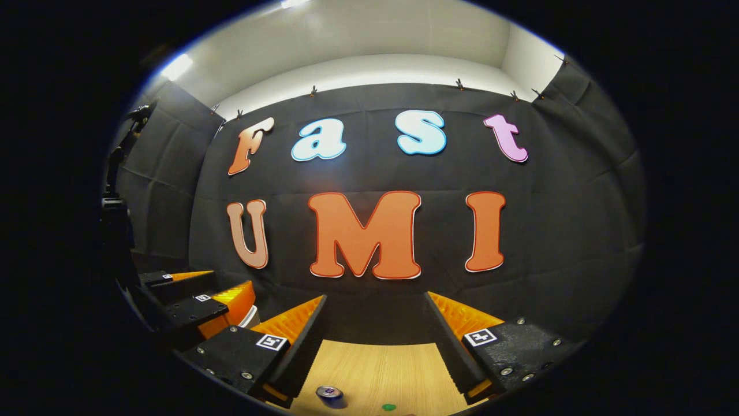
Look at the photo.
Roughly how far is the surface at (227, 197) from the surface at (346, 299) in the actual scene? roughly 71 centimeters
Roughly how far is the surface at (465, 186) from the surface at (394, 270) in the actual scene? roughly 38 centimeters
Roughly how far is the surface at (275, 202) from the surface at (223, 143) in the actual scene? roughly 69 centimeters
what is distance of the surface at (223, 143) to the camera The camera is 75 centimeters from the surface at (223, 143).
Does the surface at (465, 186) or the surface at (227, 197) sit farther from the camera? The farther one is the surface at (227, 197).
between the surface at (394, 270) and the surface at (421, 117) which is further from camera The surface at (421, 117) is more distant.
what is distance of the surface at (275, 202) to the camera It's 60 centimeters away.
